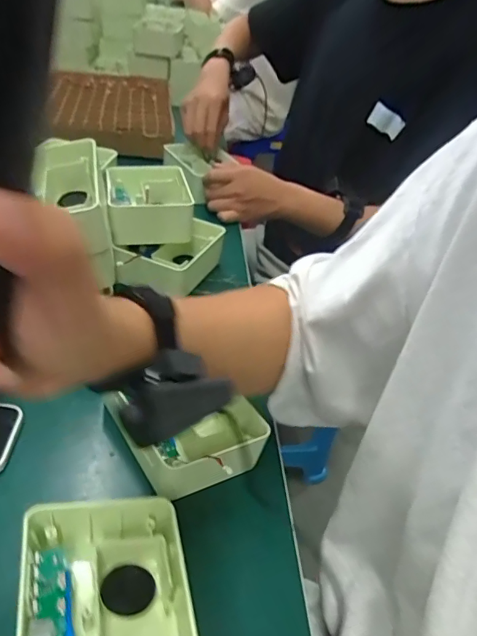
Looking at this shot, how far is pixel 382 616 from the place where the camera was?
0.315 m

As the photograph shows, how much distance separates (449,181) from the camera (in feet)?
0.933

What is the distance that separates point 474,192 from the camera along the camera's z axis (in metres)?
0.264

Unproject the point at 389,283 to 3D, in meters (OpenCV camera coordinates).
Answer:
(0.086, -0.013, 0.304)

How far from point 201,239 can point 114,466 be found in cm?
37.0

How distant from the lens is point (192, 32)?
1.416 m

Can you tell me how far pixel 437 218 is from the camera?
28.2cm

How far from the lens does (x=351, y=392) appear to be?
36.8cm

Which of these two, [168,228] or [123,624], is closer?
[123,624]

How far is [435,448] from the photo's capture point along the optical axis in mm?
271

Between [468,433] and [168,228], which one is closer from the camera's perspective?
[468,433]

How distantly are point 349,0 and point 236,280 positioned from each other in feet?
1.651

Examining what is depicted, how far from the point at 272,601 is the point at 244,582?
2.7cm

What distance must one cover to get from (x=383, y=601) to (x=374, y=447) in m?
0.117

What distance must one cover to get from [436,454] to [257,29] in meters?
0.980

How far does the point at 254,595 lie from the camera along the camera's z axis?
1.149 feet

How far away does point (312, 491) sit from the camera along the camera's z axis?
1261 millimetres

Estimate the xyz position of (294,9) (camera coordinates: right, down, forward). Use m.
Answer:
(0.085, -0.533, 1.017)

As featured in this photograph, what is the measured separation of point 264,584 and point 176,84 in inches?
48.53

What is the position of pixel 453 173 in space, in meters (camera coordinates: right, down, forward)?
(0.108, -0.068, 0.284)
